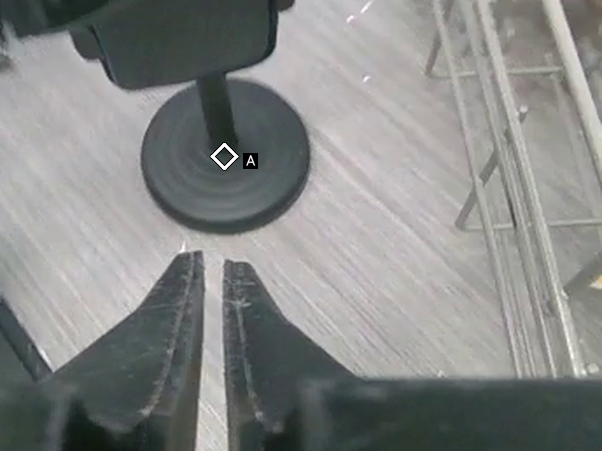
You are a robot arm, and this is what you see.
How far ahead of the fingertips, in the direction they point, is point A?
22.2 centimetres
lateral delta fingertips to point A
0.3 centimetres to the right
